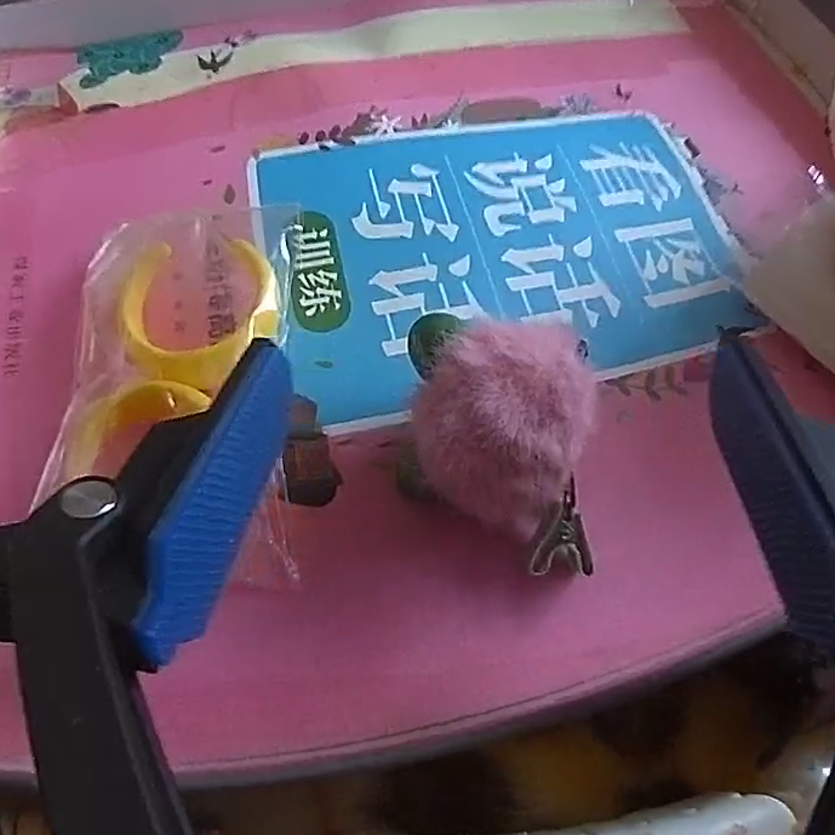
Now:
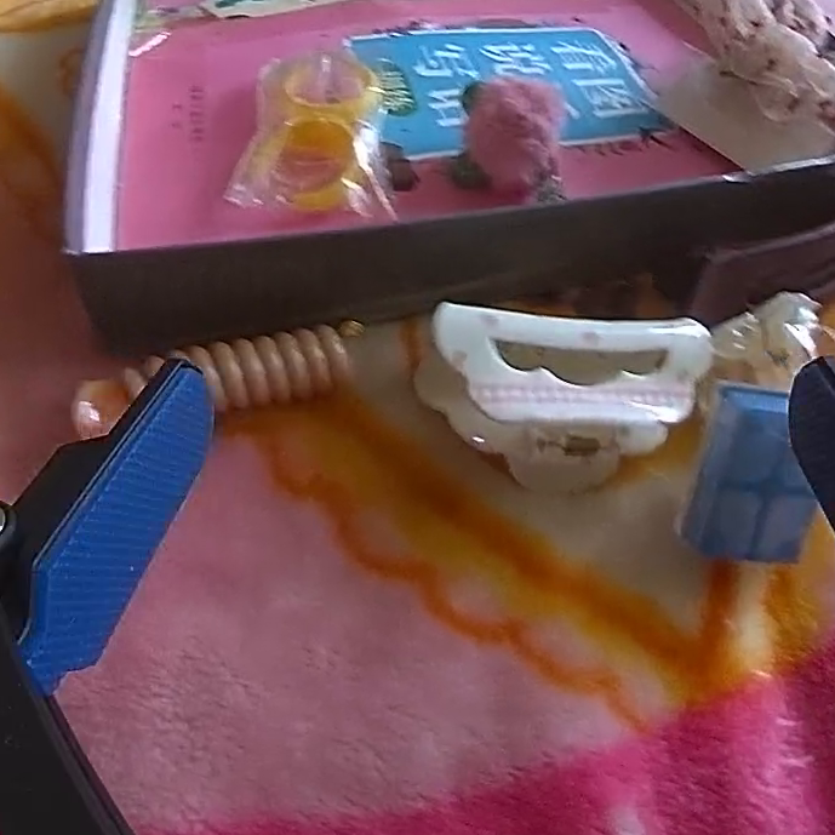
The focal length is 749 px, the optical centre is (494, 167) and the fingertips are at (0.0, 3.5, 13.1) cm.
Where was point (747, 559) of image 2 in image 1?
out of view
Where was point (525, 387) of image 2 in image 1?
out of view
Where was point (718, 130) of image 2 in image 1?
out of view
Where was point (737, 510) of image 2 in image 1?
out of view
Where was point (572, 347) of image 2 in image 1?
out of view
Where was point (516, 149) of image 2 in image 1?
[508, 491]
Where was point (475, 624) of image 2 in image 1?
out of view
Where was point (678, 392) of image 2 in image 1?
out of view
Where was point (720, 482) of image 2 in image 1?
out of view
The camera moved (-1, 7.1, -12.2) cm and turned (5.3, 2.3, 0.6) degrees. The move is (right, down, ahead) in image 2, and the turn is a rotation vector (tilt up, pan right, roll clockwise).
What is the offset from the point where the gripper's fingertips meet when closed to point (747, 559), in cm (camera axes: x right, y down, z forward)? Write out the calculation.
In image 1: out of view, so can't triangulate
Depth ≈ 15.7 cm
Right of the camera ≈ 6.2 cm
Down from the camera ≈ 9.6 cm
From the fingertips = (right, down, depth) - fingertips = (6.2, 9.6, 15.7) - (0.0, 3.5, 13.1) = (6.2, 6.1, 2.6) cm
Would the fingertips close on that exact spot? no
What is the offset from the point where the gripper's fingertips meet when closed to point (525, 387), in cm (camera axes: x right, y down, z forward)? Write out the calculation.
In image 1: out of view, so can't triangulate
Depth ≈ 17.1 cm
Right of the camera ≈ 0.7 cm
Down from the camera ≈ 5.2 cm
From the fingertips = (right, down, depth) - fingertips = (0.7, 5.2, 17.1) - (0.0, 3.5, 13.1) = (0.7, 1.7, 4.0) cm
Would the fingertips close on that exact spot? no
